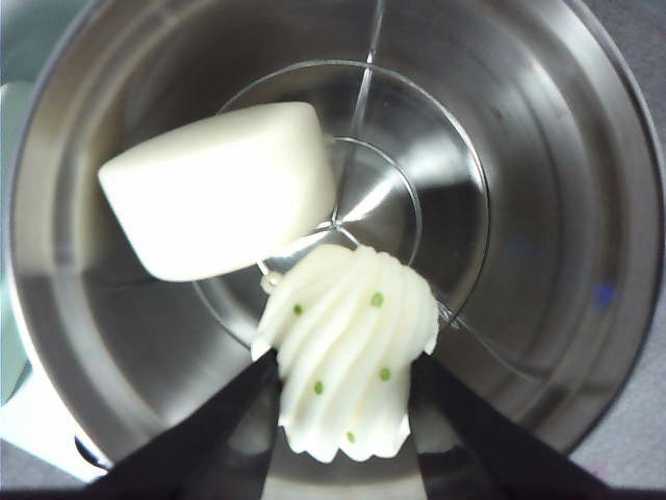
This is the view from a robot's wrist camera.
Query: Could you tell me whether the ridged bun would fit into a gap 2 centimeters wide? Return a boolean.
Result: False
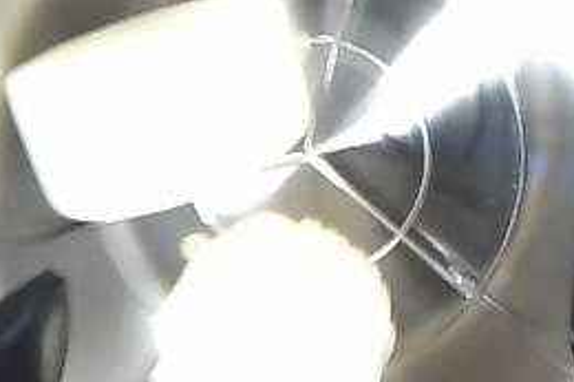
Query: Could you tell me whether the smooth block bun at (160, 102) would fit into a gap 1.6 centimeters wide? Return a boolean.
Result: False
